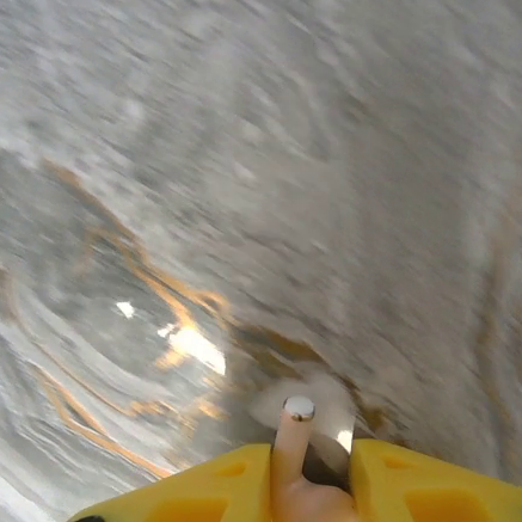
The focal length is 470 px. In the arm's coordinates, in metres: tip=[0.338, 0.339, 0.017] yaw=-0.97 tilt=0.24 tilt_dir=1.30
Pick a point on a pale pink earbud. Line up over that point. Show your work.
Pale pink earbud: pixel (306, 502)
Going straight down, the gripper lands at: (315, 463)
Offset right in the image ~ -0.001 m
Offset up in the image ~ -0.003 m
Image right, in the arm's axes = (cos(yaw), sin(yaw)) = (cos(-0.97), sin(-0.97)) = (0.565, -0.825)
Image up, in the arm's axes = (-sin(yaw), cos(yaw)) = (0.825, 0.565)
Move = offset right * image right + offset up * image up = -0.001 * (0.565, -0.825) + (-0.003) * (0.825, 0.565) = (-0.003, -0.001) m
Target = tip + move = (0.338, 0.339) + (-0.003, -0.001) = (0.335, 0.338) m
Distance to move = sqrt((-0.003)**2 + (-0.001)**2) = 0.003 m
Lined up already (within 0.02 m)? 0.003 < 0.02, so yes
